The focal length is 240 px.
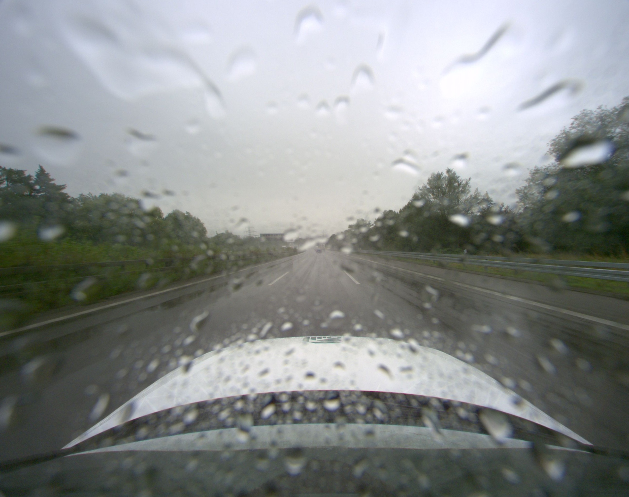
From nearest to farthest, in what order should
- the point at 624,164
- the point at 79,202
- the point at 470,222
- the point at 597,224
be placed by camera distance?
the point at 624,164, the point at 597,224, the point at 470,222, the point at 79,202

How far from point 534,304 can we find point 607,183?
57.5 feet

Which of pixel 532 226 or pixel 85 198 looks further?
pixel 85 198

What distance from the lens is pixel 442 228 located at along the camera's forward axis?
37.5 m

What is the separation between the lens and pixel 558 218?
18702 mm

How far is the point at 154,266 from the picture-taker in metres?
11.1

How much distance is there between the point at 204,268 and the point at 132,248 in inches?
144

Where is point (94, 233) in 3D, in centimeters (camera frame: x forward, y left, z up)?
(4454, 4246, 253)

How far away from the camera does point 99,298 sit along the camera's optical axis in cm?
754

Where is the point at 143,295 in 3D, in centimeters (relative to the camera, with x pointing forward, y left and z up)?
(813, 606, -166)

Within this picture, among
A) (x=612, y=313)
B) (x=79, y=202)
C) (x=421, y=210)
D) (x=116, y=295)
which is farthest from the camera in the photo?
(x=79, y=202)

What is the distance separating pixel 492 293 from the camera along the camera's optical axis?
7496 mm

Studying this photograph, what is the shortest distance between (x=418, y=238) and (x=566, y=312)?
1387 inches

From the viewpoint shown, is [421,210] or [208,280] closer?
[208,280]

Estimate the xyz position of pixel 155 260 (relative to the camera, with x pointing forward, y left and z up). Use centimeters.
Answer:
(1092, 756, -63)

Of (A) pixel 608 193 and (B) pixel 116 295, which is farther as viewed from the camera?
(A) pixel 608 193

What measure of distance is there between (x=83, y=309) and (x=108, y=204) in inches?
2087

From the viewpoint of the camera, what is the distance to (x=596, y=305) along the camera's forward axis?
571cm

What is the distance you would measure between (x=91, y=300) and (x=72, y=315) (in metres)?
1.92

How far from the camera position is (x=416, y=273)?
13634mm

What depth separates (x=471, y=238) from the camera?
32.9 m

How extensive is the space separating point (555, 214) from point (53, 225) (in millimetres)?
66976

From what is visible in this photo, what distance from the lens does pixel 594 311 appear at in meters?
5.21
